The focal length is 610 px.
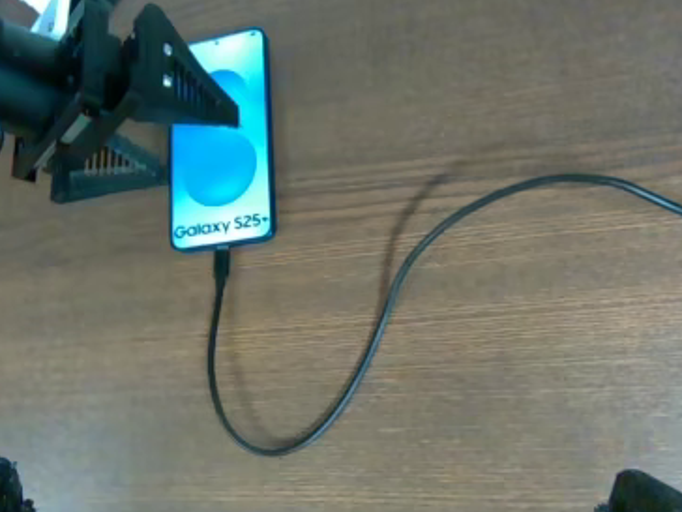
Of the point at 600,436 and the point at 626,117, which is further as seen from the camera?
the point at 626,117

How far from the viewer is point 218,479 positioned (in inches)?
14.70

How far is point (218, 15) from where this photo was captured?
465mm

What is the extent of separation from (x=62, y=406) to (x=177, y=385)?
8.8 cm

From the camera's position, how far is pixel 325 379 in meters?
0.374

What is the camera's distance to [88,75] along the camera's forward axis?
11.93 inches

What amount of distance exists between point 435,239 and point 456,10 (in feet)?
0.529

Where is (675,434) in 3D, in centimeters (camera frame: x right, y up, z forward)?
(17.7, -9.5, 32.5)

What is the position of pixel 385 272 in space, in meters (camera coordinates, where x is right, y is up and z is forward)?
(0.027, -0.011, 0.382)

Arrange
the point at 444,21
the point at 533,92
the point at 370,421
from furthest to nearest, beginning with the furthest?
the point at 444,21 > the point at 533,92 > the point at 370,421

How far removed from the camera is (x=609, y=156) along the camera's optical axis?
0.369 meters

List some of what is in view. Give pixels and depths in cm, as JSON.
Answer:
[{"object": "phone", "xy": [222, 143], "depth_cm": 42.3}, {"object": "charger", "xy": [368, 359], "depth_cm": 37.0}]

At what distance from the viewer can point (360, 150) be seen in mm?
407

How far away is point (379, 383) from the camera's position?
1.201 feet

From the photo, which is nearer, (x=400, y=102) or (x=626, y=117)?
(x=626, y=117)

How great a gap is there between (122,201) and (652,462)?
0.377 meters

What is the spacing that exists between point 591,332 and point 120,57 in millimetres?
299

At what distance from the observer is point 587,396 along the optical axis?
0.339m
